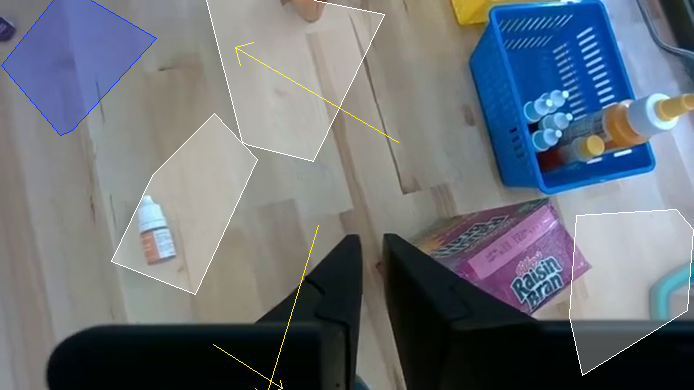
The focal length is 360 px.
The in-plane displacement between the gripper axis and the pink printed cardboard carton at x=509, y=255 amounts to 0.068 m right and 0.031 m down.
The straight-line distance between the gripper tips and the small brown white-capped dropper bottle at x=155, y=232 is 0.190 m.
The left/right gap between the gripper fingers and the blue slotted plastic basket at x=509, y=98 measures 0.118 m right.
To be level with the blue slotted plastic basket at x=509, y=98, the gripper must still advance 0.189 m.
